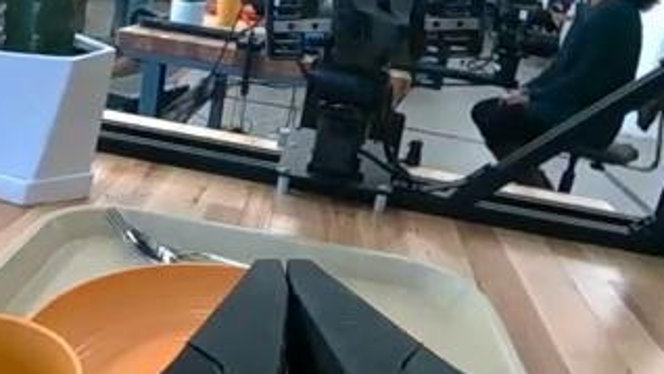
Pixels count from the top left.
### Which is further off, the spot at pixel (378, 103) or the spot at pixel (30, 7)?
spot at pixel (378, 103)

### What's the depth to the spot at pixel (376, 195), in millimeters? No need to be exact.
763

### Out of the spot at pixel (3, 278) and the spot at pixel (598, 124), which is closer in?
spot at pixel (3, 278)

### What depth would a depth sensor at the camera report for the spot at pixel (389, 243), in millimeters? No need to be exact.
673

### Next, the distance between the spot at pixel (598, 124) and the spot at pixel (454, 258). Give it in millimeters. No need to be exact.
230

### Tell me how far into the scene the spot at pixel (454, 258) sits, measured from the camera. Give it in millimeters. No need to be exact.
671

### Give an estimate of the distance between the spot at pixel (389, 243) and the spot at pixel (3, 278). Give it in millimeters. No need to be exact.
365

